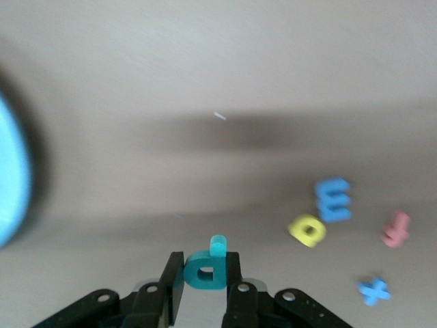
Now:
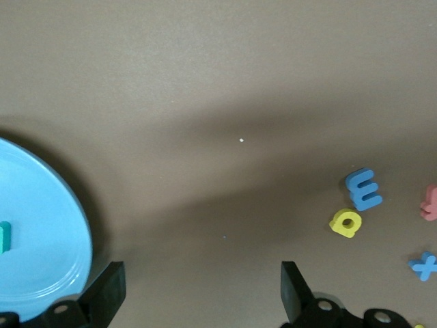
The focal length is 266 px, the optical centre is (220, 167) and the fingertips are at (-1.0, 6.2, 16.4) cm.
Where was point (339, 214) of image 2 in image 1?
[302, 220]
